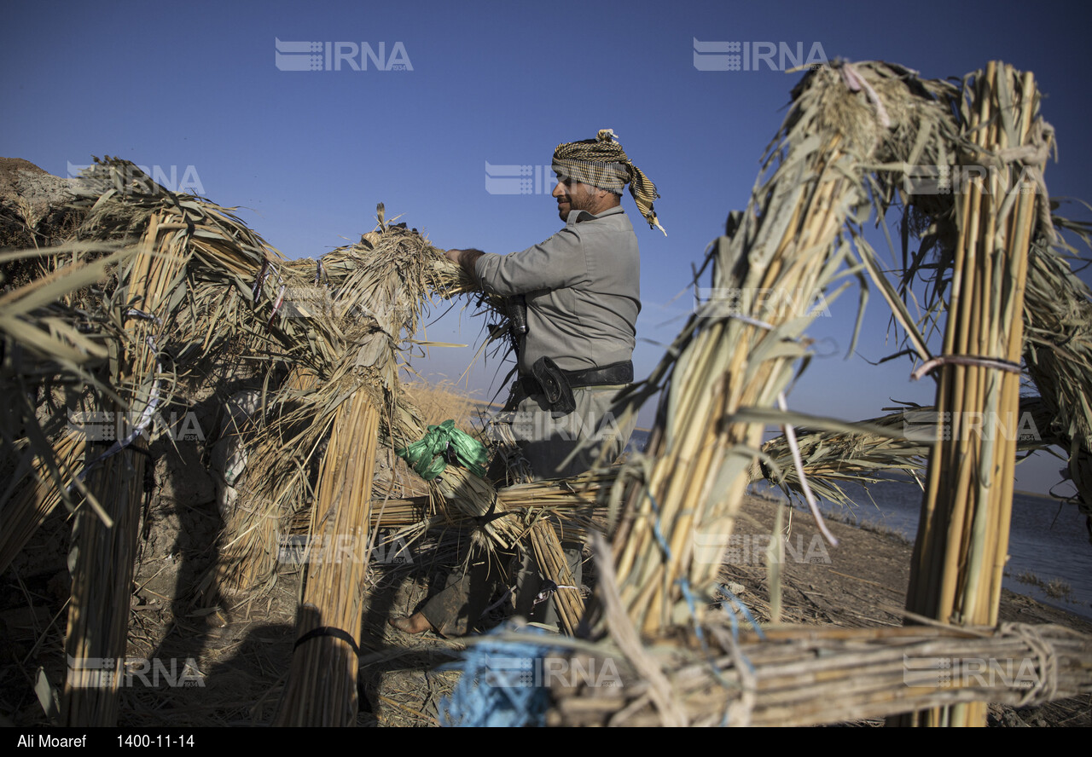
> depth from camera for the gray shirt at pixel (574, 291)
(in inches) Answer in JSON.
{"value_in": 86.8}
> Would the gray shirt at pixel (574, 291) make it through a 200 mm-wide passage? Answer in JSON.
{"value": false}
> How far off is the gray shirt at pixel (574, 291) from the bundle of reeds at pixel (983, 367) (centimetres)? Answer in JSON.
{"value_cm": 123.3}
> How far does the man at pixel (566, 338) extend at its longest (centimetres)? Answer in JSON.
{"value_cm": 160.3}
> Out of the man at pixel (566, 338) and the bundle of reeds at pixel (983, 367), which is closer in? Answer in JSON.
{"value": "bundle of reeds"}
